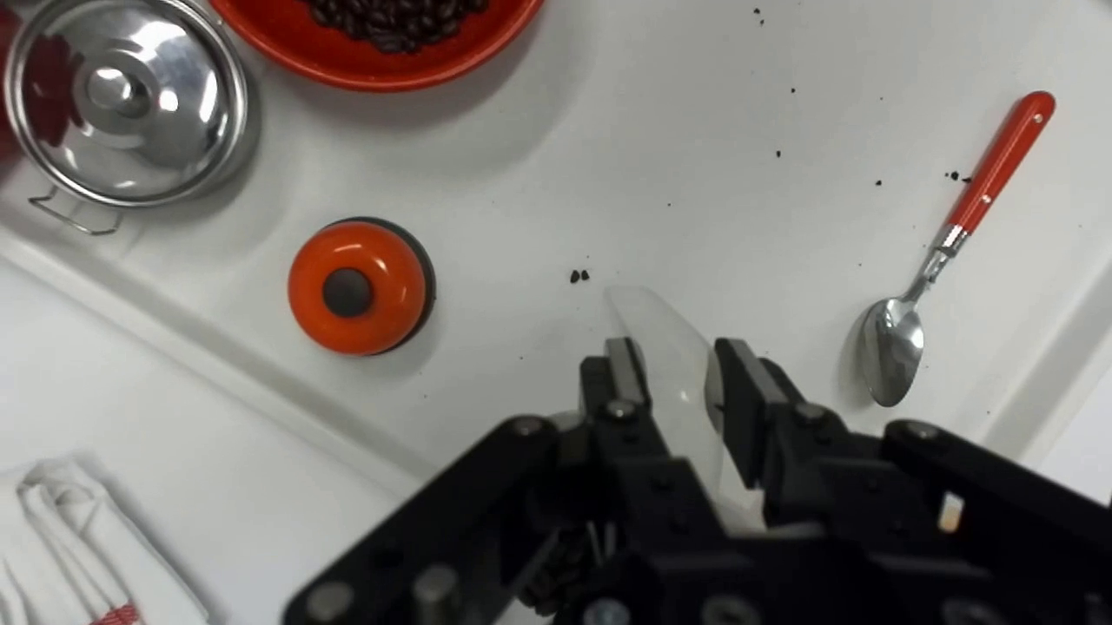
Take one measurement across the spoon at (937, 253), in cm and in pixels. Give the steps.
True size ~ 17.6 cm
Edge pixels: (868, 387), (1015, 105)
Size in pixels = sqrt((1015 - 868)**2 + (387 - 105)**2) = 318 px
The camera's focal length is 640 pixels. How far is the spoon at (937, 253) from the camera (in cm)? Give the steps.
Depth = focal length * true size / size in pixels = 640 * 17.6 / 318 = 35.4 cm
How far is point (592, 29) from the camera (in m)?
0.332
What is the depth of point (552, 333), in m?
0.346
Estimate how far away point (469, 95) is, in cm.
33.1
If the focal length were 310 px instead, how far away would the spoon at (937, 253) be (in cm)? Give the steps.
Depth = focal length * true size / size in pixels = 310 * 17.6 / 318 = 17.2 cm
